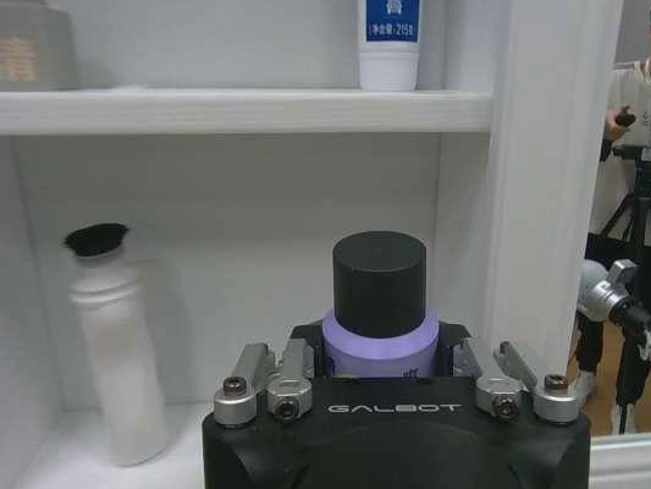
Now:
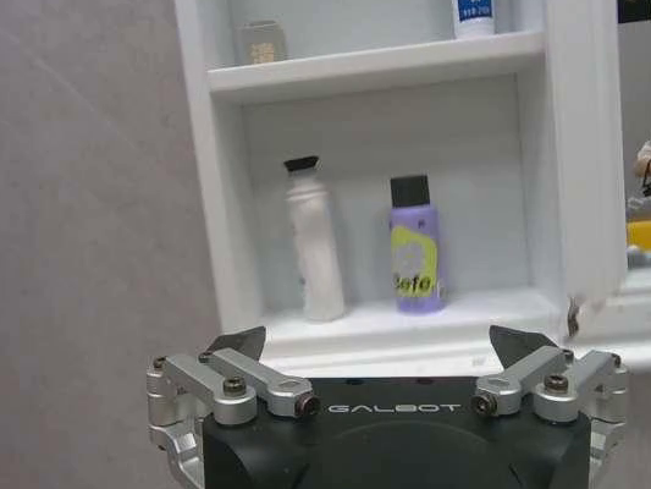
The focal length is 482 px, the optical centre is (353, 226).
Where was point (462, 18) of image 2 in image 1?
[370, 38]
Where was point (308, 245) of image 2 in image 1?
[105, 366]
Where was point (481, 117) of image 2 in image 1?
[387, 172]
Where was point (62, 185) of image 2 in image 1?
out of view
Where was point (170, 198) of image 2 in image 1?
out of view
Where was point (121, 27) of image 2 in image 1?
out of view
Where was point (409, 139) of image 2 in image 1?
[281, 194]
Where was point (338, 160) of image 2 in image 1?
[173, 215]
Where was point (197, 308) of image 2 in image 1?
out of view
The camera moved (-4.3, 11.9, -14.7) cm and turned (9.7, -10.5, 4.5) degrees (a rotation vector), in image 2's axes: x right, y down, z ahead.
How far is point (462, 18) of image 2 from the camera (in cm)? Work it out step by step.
In image 1: (370, 38)
Lens distortion: small
Without the rotation = (370, 38) rotated by (-9.7, 10.5, -4.5) degrees = (446, 120)
Disparity in y = 120 - 18 = 102 px
Pixels from centre = 120 - 226 = -106 px
Depth = (focal length * move down - pixels from centre * move ahead) / disparity = (482 * 11.9 - (-106) * (-14.7)) / 102 = (5735.8 - 1558.2) / 102 = 4177.6 / 102 = 41.0 cm
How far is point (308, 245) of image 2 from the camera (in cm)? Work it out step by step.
In image 1: (105, 366)
Lens distortion: small
Without the rotation = (105, 366) rotated by (-9.7, 10.5, -4.5) degrees = (210, 462)
Disparity in y = 462 - 245 = 217 px
Pixels from centre = 462 - 226 = 236 px
Depth = (focal length * move down - pixels from centre * move ahead) / disparity = (482 * 11.9 - 236 * (-14.7)) / 217 = (5735.8 - (-3469.2)) / 217 = 9205 / 217 = 42.4 cm
